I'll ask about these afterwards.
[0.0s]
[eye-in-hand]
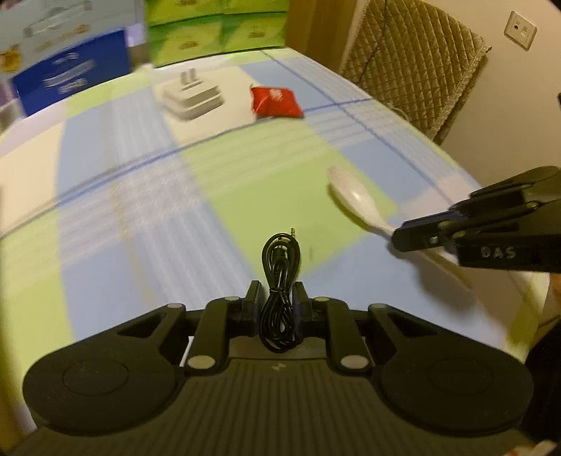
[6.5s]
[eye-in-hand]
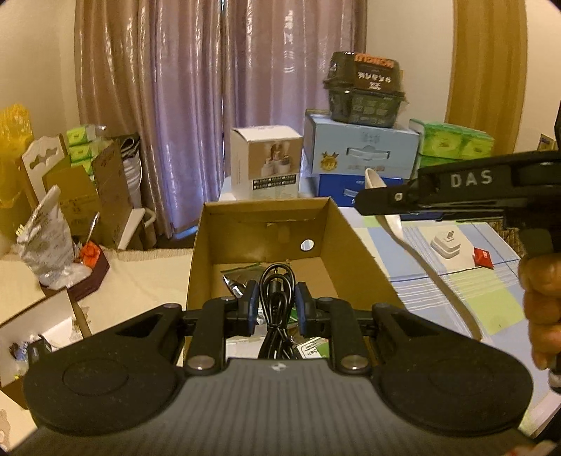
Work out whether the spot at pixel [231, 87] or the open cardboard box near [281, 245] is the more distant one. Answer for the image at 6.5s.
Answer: The spot at pixel [231, 87]
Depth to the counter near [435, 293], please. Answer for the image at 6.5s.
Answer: 417 mm
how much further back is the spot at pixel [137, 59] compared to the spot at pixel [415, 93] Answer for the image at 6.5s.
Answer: 255 mm
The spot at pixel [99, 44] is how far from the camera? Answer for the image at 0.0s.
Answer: 266 mm
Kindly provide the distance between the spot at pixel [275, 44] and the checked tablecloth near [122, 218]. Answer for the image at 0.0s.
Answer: 442 mm
